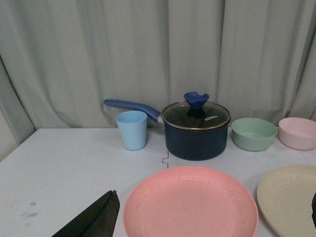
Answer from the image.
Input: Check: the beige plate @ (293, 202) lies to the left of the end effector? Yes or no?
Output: no
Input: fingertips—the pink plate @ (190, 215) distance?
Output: 34.0 cm
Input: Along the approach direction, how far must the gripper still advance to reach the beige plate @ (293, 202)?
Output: 25.1 cm
